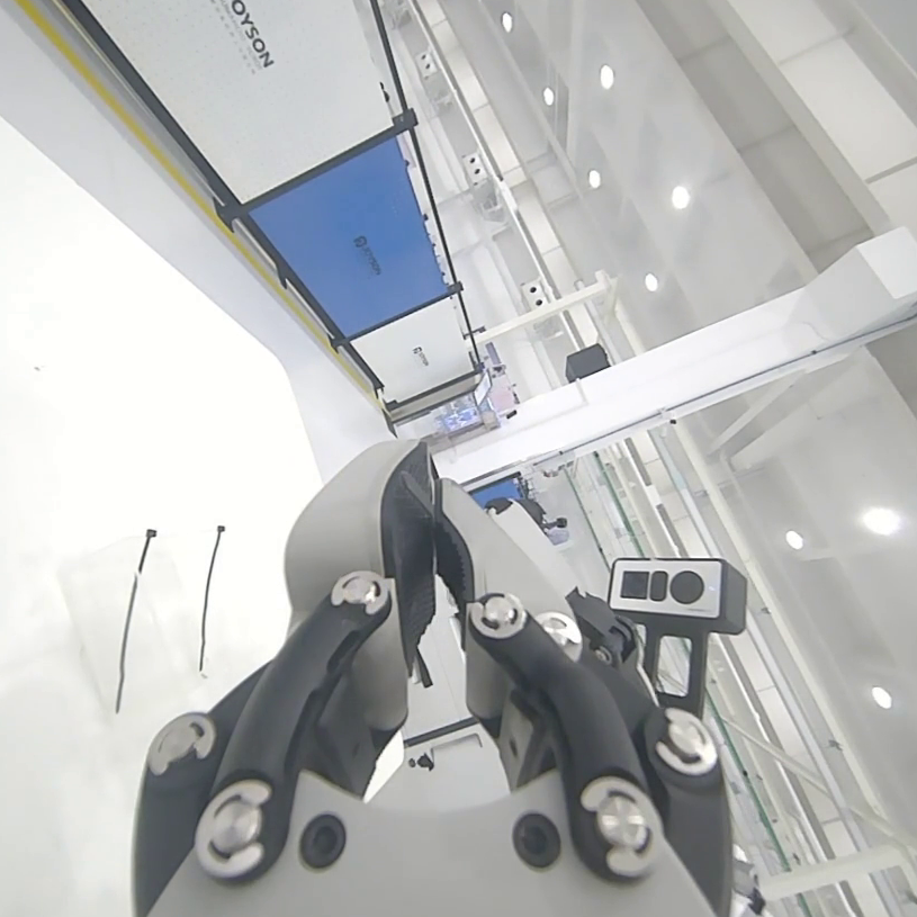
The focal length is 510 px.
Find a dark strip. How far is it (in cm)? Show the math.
Position in the image: (406, 123)
Opposite edges: (224, 219), (415, 116)
Size in the image = √((415 − 224)² + (219 − 116)²) = 217 px
Real size ≈ 99.9 cm
Distance from the camera = focal length × real size ÷ size in the image = 510 × 99.9 ÷ 217 = 234.8 cm
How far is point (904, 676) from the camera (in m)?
3.35
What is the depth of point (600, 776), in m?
0.07
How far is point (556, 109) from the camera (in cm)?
478.5
